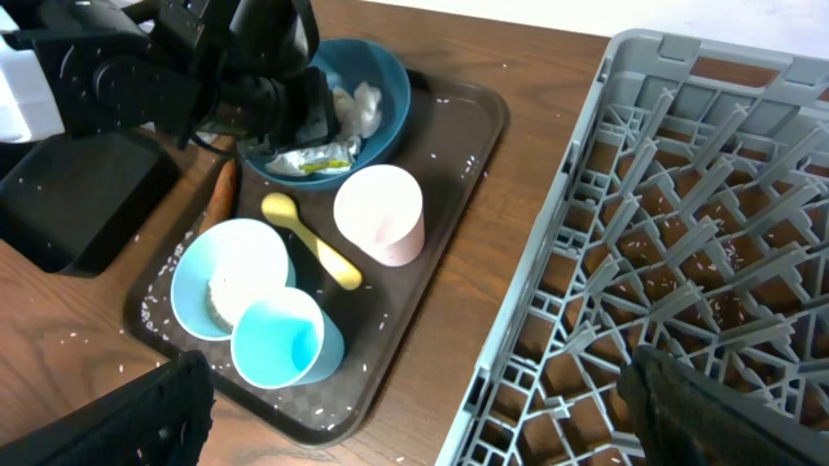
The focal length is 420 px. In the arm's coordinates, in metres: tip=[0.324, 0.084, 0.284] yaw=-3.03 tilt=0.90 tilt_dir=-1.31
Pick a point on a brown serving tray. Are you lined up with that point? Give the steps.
Brown serving tray: pixel (315, 412)
Where the gripper would land if it went straight down: (467, 418)
Gap right in the picture ≈ -0.142 m
Gap up in the picture ≈ 0.008 m
Picture right, in the arm's axes = (cos(yaw), sin(yaw)) = (cos(-3.03), sin(-3.03)) = (-0.994, -0.111)
Picture up, in the arm's axes = (-sin(yaw), cos(yaw)) = (0.111, -0.994)
Move = gap right × picture right + gap up × picture up = -0.142 × (-0.994, -0.111) + 0.008 × (0.111, -0.994) = (0.142, 0.008) m
Goal = tip + move = (0.324, 0.084) + (0.142, 0.008) = (0.466, 0.092) m
Length of the move = √(0.142² + 0.008²) = 0.142 m
Lined up (within 0.02 m)? 0.142 ≥ 0.02, so no
